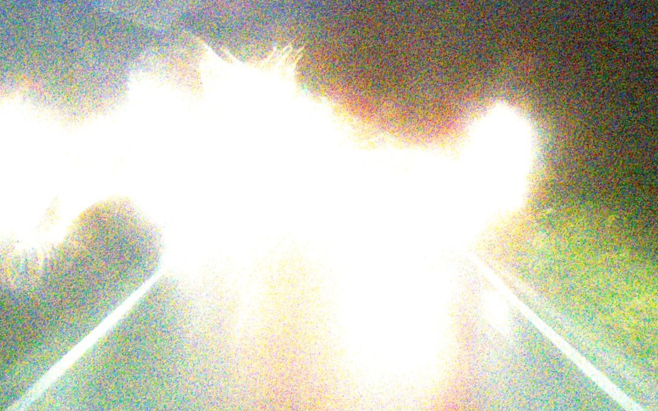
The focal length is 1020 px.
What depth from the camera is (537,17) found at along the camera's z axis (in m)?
32.2

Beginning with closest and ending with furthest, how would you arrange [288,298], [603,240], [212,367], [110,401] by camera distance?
1. [110,401]
2. [212,367]
3. [288,298]
4. [603,240]

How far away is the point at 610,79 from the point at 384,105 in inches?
673

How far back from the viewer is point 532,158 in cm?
3262

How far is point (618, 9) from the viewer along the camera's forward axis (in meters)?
33.3

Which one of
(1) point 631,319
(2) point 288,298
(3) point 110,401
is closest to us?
(3) point 110,401

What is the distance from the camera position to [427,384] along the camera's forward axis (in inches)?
634

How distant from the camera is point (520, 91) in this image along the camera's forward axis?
32589 millimetres

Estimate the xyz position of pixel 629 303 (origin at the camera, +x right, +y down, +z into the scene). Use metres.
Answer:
(3.19, 0.99, 10.89)

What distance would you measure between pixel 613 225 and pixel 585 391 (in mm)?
10593

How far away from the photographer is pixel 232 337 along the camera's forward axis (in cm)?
964

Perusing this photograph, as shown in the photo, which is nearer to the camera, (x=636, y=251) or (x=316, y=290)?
(x=636, y=251)

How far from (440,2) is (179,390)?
2689 cm

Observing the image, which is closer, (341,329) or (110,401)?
(110,401)

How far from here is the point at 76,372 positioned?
7812 millimetres

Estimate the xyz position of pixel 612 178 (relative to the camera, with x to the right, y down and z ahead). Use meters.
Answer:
(7.40, -0.68, 26.68)

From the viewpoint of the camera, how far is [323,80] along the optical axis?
1616cm

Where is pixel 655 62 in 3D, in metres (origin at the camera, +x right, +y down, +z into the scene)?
(8.56, -3.57, 26.65)

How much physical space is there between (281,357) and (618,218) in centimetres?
1105

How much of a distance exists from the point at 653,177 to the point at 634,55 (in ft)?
32.4

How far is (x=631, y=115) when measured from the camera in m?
29.7

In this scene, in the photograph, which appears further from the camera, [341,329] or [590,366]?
[341,329]

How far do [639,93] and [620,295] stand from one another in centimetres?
2067
